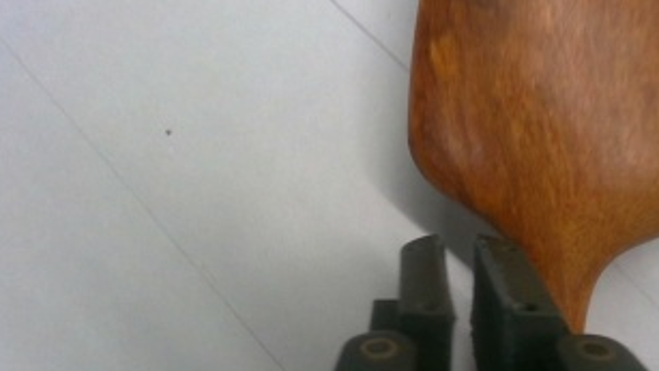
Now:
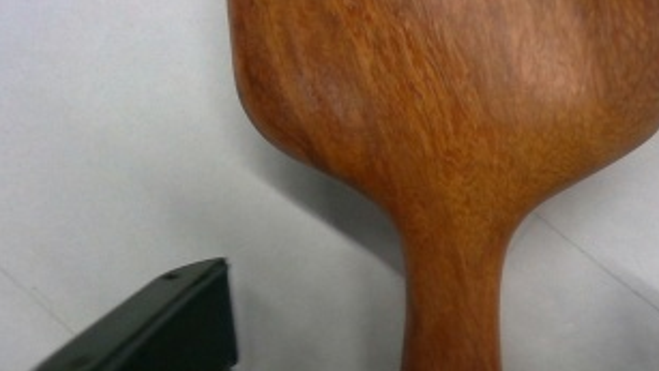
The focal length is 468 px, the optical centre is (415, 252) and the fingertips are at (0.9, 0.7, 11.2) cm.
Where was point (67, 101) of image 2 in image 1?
[247, 126]
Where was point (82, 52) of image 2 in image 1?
[265, 90]
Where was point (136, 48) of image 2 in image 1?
[307, 91]
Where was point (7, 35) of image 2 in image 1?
[210, 71]
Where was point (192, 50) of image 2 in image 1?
[350, 98]
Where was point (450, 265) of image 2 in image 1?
[555, 287]
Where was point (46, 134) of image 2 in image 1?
[228, 148]
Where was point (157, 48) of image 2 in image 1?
[324, 93]
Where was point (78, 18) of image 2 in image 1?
[265, 63]
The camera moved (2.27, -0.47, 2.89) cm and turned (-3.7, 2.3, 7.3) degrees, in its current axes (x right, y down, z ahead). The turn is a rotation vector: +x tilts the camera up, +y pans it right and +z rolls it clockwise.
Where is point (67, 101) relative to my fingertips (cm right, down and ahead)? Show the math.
In image 1: (247, 126)
Lens distortion: small
Corrected for the turn = (247, 126) rotated by (3.7, -2.3, -7.3) degrees = (205, 115)
Parallax in x = 205 - 67 = 138 px
Pixels from centre = 205 - 415 = -210 px
Depth = (focal length * move right - pixels from centre * move ahead) / parallax = (468 * 2.27 - (-210) * 2.89) / 138 = (1062.36 - (-606.9)) / 138 = 1669.26 / 138 = 12.1 cm
Right of the camera = (x - centre x) * depth / focal length = (67 - 415) * 12.1 / 468 = -9.0 cm
Down from the camera = (y - centre y) * depth / focal length = (101 - 252) * 12.1 / 468 = -3.9 cm
From the fingertips = (right, down, depth) - fingertips = (-9.0, -3.9, 12.1) - (0.9, 0.7, 11.2) = (-9.9, -4.6, 0.9) cm
Is that point where the fingertips would close? no
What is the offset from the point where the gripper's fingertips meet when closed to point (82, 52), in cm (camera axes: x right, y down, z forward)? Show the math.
In image 1: (265, 90)
Lens distortion: small
Corrected for the turn = (265, 90) rotated by (3.7, -2.3, -7.3) degrees = (218, 75)
Parallax in x = 218 - 82 = 136 px
Pixels from centre = 218 - 415 = -197 px
Depth = (focal length * move right - pixels from centre * move ahead) / parallax = (468 * 2.27 - (-197) * 2.89) / 136 = (1062.36 - (-569.33)) / 136 = 1631.69 / 136 = 12.0 cm
Right of the camera = (x - centre x) * depth / focal length = (82 - 415) * 12.0 / 468 = -8.5 cm
Down from the camera = (y - centre y) * depth / focal length = (52 - 252) * 12.0 / 468 = -5.1 cm
From the fingertips = (right, down, depth) - fingertips = (-8.5, -5.1, 12.0) - (0.9, 0.7, 11.2) = (-9.4, -5.8, 0.8) cm
Is that point where the fingertips would close? no
